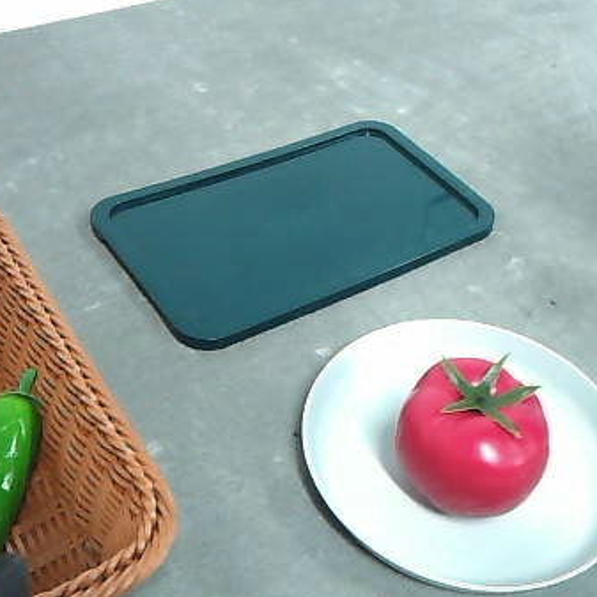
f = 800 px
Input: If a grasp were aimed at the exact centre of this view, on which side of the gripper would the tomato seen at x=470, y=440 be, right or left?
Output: right
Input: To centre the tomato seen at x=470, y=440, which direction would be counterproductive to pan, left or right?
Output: left
